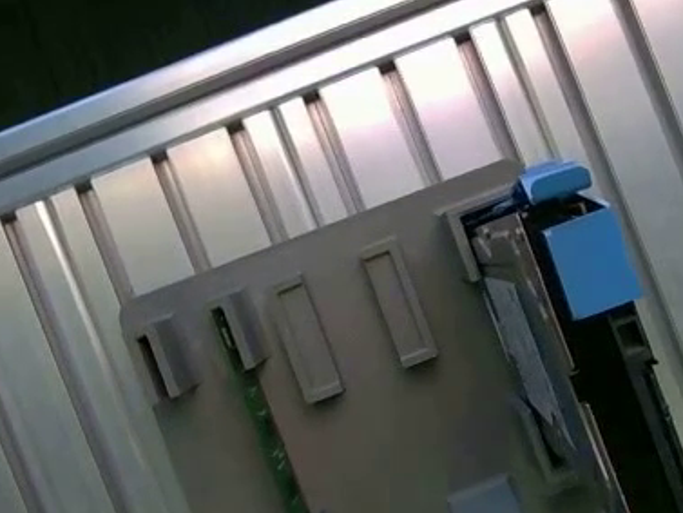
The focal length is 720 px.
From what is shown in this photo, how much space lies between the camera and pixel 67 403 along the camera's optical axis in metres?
0.360

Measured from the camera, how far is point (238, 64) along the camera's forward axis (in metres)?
0.353

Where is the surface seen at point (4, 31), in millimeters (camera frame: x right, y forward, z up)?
(-548, 1225, 368)

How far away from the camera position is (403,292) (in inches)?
13.14

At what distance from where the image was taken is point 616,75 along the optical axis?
0.336 m

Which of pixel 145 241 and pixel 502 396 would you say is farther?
pixel 145 241

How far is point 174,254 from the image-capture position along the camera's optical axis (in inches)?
14.02

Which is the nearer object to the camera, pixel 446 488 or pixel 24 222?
pixel 446 488

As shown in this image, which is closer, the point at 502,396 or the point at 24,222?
the point at 502,396

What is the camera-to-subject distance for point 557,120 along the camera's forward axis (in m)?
0.339

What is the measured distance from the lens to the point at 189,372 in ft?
1.130

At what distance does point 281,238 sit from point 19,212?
0.128 m

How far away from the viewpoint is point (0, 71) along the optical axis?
122.7 cm

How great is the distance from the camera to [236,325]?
0.327m

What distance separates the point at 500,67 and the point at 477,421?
170 mm

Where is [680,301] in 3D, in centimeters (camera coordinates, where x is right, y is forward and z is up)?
(16.5, 33.3, -2.2)

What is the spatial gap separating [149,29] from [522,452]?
1.057 meters

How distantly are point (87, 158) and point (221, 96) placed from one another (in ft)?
0.234

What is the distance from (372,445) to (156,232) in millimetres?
145

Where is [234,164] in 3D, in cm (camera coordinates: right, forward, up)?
(-5.1, 35.4, 4.5)

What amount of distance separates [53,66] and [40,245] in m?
0.962
